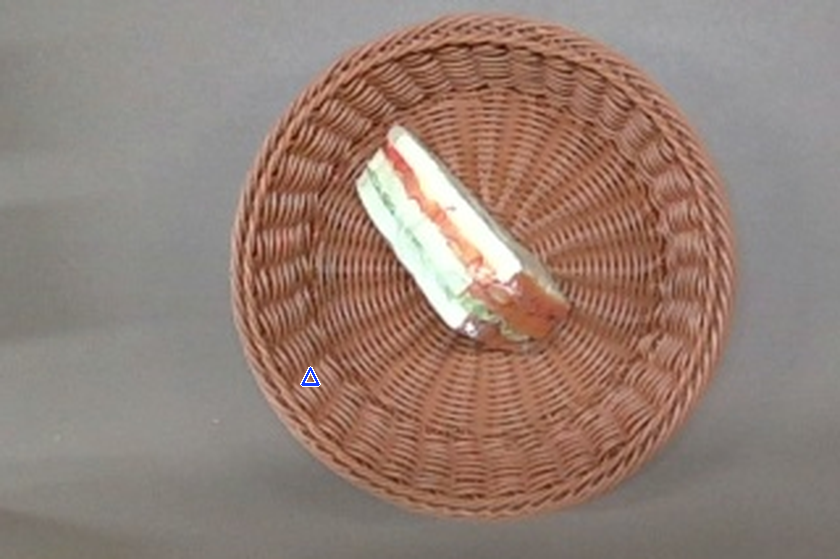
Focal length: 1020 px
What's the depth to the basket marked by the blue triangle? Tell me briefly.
24.6 inches or so.
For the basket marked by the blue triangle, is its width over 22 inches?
No
